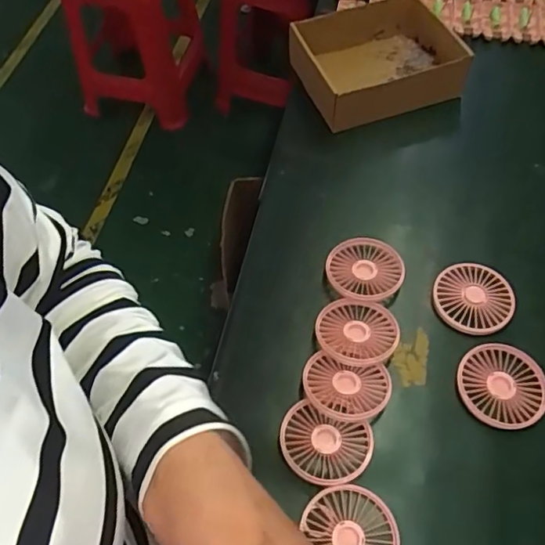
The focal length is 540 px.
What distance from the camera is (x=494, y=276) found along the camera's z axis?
619 mm

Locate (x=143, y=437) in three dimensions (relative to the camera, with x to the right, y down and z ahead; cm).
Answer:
(-6.6, 8.4, 27.4)

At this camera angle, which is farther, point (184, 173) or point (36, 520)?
point (184, 173)

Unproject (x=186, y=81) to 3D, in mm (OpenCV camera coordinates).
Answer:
(-260, -581, 1629)

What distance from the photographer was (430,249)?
2.247ft

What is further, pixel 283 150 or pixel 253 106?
pixel 253 106

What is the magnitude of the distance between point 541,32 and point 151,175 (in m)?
1.138

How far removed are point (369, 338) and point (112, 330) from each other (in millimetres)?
337

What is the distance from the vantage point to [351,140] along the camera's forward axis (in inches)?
30.90

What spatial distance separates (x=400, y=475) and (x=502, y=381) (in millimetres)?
147

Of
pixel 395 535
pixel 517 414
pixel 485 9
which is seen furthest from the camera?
pixel 485 9

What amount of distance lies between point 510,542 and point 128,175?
1.471m

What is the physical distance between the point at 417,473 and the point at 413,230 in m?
0.311

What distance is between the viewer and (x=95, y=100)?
5.407 ft

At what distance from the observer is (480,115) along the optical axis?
2.611ft

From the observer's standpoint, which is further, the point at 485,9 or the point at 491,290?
the point at 485,9

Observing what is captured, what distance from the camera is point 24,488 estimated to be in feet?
0.651

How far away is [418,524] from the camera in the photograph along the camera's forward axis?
1.652 feet

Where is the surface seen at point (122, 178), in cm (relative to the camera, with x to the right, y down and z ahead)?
(-44.5, -27.8, 159.4)

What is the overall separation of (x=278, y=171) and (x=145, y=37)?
0.960 meters

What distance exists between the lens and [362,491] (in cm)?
50.4

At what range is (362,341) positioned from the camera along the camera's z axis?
0.580m

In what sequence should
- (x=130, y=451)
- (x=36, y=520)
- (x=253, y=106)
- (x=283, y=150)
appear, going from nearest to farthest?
(x=36, y=520)
(x=130, y=451)
(x=283, y=150)
(x=253, y=106)
